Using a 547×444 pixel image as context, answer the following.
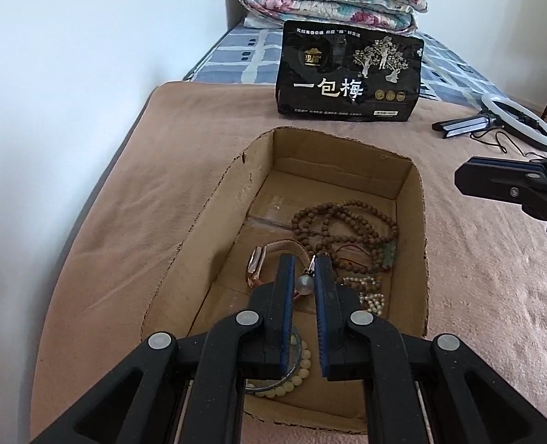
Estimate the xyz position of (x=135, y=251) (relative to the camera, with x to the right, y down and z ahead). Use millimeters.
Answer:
(-139, 32, 259)

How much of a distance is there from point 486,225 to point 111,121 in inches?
20.84

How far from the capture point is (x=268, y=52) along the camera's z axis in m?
0.685

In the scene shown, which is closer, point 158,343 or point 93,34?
point 158,343

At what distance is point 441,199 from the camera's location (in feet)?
1.022

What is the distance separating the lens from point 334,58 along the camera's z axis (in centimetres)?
35.4

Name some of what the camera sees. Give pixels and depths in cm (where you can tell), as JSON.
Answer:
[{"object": "ring light", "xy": [516, 125]}, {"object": "tan strap", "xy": [258, 262], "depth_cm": 22.9}, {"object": "white wall", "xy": [72, 40]}, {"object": "open cardboard box", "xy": [413, 182], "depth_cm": 25.2}, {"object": "pearl earring", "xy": [304, 284]}, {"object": "pink-brown blanket", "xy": [507, 292], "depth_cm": 22.2}]

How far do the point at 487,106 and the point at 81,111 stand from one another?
78.5 centimetres

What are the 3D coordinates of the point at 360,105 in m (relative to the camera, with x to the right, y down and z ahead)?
(0.134, -0.181, 0.398)

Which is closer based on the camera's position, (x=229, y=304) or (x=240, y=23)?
(x=229, y=304)

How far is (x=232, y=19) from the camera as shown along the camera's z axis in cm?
90.0

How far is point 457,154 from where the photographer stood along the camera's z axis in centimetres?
37.7

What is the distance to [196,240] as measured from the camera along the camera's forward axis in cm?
20.9

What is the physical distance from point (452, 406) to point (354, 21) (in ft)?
3.753

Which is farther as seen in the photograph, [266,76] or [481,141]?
[266,76]

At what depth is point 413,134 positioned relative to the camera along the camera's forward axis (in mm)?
409

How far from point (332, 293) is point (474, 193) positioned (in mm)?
103

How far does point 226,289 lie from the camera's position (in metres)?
0.235
